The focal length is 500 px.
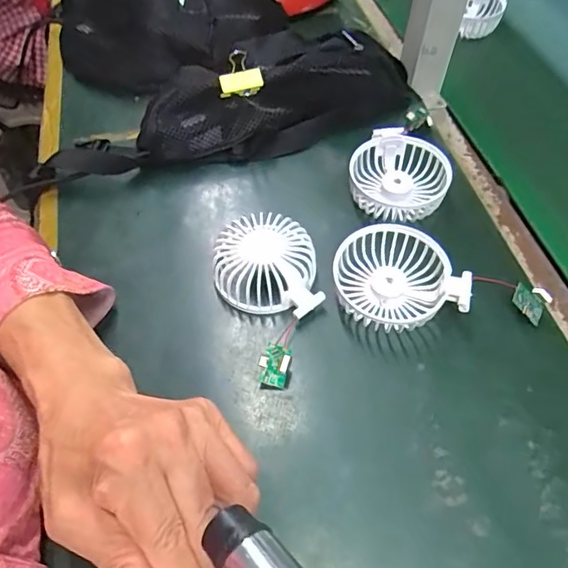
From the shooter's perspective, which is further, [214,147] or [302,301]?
[214,147]

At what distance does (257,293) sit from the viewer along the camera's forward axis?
15.95 inches

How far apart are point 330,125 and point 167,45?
0.206 meters

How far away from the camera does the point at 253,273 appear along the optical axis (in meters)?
0.401

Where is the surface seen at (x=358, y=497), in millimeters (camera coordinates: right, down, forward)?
(49, 143, 338)

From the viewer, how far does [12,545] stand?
0.270m

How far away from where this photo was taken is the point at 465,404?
36.3 cm

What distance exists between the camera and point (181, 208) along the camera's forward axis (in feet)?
1.562

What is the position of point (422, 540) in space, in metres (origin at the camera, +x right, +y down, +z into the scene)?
(0.087, 0.161, 0.320)

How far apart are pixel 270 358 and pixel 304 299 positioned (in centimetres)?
5.5

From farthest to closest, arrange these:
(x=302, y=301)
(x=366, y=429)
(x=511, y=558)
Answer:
1. (x=302, y=301)
2. (x=366, y=429)
3. (x=511, y=558)

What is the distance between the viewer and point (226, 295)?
0.412 meters

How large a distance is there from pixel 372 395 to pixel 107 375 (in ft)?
0.625

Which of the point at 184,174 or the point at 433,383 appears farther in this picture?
the point at 184,174

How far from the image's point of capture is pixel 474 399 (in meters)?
0.364

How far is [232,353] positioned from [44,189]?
0.267 metres

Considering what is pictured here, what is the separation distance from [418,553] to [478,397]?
114mm

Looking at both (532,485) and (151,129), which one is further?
(151,129)

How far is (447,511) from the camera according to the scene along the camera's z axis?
1.078ft

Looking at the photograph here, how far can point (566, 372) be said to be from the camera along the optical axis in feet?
1.233

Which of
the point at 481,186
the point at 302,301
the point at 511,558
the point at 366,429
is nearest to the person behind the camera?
the point at 511,558

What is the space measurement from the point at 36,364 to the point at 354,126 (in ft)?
1.223

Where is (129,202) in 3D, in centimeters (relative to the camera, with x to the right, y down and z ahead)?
(-15.0, -8.0, 47.8)
